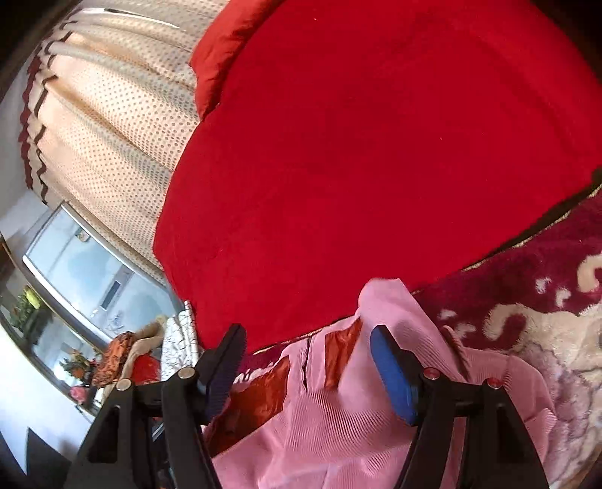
Input: Farther one, the spot at 314,73 or the spot at 449,107?
Output: The spot at 314,73 lies farther out.
Input: Compare the depth of the spot at 179,178 and the red bedspread @ 376,151; which is closer to the camera?
Output: The closer one is the red bedspread @ 376,151.
Input: Estimate the distance that separates the red bedspread @ 376,151 and the spot at 449,107. (in centimetres)
Output: I get 10.5 cm.
Input: What's the spatial distance between the spot at 179,178 and the spot at 494,345? (in centimetres)
Output: Around 68.7 cm, point to point.
